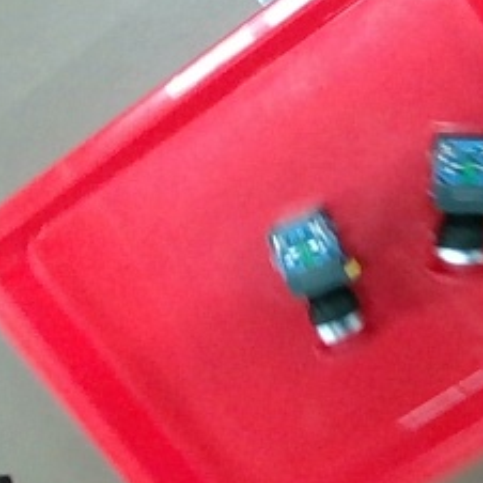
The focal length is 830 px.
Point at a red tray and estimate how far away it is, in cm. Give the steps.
Position in the image: (125, 272)
Edges: (195, 60), (473, 457)
Size in the image = sqrt((473 - 195)**2 + (457 - 60)**2) = 485 px
True size ~ 26.1 cm
Distance = focal length * true size / size in the image = 830 * 26.1 / 485 = 44.7 cm
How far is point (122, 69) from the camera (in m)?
0.443
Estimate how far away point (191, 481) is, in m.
0.487
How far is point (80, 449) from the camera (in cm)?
49.2
